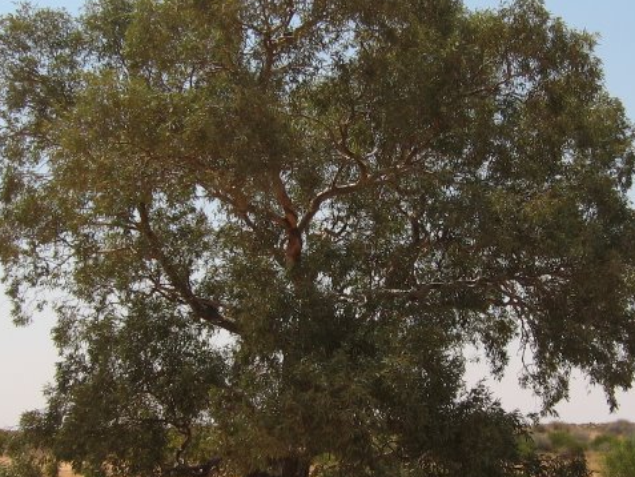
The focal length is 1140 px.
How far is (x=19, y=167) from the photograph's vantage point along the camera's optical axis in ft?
70.7

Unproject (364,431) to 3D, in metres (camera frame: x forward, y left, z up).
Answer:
(15.61, -0.64, -2.66)

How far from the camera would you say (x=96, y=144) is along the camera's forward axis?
1723cm

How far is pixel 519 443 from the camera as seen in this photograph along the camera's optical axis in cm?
1716

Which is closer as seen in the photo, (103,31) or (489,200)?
(489,200)

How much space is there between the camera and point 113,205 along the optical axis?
682 inches

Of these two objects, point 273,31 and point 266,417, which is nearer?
point 266,417

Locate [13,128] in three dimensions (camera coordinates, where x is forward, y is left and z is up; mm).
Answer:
(21809, 5703, 2061)

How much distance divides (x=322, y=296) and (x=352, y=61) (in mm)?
4075

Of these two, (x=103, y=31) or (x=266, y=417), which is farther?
(x=103, y=31)

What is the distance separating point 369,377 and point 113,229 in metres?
6.78

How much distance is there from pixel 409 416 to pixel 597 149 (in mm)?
5535

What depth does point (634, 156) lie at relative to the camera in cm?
1867

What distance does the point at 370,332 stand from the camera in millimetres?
16616

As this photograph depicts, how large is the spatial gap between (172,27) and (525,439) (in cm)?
856

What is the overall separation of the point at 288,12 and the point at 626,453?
15551 millimetres

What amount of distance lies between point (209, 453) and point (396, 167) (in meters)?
5.38

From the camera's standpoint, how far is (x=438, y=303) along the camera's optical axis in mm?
17839

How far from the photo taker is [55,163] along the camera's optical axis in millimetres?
18175

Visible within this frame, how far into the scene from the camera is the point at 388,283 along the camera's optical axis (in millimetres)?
18202

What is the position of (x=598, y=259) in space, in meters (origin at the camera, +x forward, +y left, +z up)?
(16.74, -4.18, -0.30)
